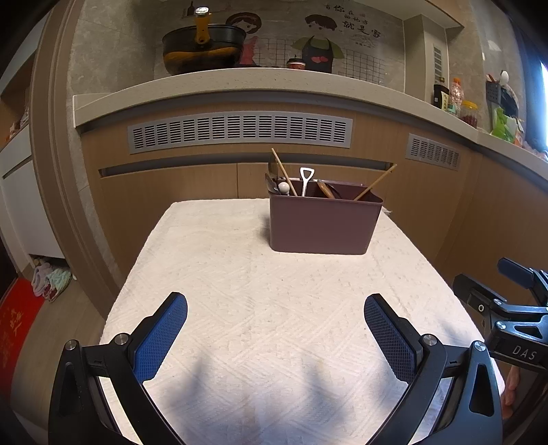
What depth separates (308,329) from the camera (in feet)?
0.767

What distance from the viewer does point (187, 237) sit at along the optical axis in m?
0.384

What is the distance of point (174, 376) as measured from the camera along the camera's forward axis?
167 millimetres

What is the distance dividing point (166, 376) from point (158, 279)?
159 millimetres

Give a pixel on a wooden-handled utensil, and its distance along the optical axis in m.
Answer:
(325, 190), 0.325 m

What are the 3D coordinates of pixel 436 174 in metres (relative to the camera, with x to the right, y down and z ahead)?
(0.556, -0.197, 0.547)

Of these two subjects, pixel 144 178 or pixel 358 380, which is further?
pixel 144 178

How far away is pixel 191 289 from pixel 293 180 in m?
0.250

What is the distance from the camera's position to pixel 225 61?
1.703ft

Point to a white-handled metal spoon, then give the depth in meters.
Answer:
(305, 180), 0.368 meters

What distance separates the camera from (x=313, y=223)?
12.95 inches

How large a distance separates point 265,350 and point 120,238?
0.650 metres

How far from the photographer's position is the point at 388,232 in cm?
42.7

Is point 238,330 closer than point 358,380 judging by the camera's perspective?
No

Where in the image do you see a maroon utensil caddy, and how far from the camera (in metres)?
(324,224), 0.330 metres

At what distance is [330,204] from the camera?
12.17 inches

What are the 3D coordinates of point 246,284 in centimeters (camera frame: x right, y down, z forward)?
(-4.1, 7.6, 29.5)

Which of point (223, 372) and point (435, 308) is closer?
point (223, 372)

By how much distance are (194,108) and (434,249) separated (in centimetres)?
102.3

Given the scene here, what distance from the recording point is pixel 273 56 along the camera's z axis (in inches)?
30.02

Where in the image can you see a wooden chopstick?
[284,170]
